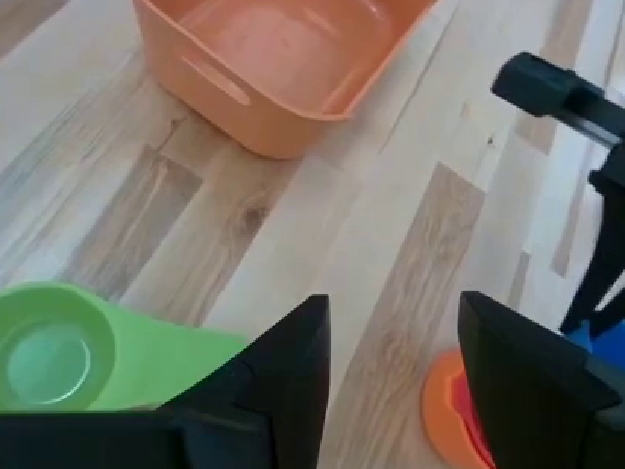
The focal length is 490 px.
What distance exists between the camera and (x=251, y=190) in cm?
31.4

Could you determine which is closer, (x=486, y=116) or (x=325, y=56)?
(x=325, y=56)

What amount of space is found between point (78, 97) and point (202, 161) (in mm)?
80

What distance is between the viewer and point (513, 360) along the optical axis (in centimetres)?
7.5

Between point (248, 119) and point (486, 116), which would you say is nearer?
point (248, 119)

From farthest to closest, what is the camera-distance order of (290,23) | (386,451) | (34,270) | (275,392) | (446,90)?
(446,90)
(290,23)
(386,451)
(34,270)
(275,392)

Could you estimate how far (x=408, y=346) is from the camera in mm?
314

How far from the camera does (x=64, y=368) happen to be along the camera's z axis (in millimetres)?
243

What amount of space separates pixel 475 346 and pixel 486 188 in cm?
31.6

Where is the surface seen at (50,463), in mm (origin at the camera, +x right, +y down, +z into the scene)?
(-19, 17, 37)

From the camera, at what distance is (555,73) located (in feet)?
0.682

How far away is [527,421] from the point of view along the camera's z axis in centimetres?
7.2

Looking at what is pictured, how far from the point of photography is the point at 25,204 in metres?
0.267

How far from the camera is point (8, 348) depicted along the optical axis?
23.7cm

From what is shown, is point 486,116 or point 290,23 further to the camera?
point 486,116

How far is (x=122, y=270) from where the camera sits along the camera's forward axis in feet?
0.890

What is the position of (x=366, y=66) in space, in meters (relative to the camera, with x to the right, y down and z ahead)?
(0.042, -0.131, 0.378)

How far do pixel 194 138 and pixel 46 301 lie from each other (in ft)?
0.426

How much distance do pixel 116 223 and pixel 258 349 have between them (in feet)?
0.744

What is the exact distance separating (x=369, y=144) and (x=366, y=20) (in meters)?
0.114

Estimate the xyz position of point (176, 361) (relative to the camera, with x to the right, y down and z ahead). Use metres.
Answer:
(-0.064, 0.061, 0.240)

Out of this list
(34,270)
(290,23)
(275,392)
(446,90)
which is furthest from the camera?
(446,90)

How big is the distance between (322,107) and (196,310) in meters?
0.169
